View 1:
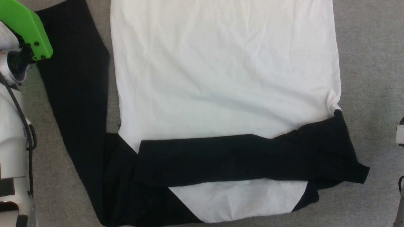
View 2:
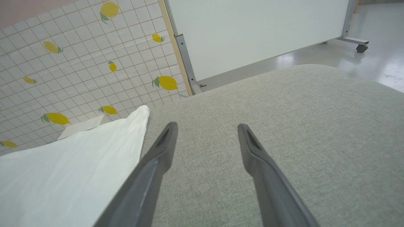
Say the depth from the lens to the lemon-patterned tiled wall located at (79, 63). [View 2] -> about 647 millimeters
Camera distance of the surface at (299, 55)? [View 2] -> about 1107 millimeters
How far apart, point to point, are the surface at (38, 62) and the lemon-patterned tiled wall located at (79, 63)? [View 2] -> about 157 millimeters
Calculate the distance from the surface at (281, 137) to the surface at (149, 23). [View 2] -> about 664 millimeters
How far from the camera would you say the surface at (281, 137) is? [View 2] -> about 185 millimeters
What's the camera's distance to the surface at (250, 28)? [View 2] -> about 894 millimeters
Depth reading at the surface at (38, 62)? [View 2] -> about 608 millimeters
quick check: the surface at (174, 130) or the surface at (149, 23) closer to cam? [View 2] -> the surface at (174, 130)
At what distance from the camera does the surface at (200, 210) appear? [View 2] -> about 136 millimeters
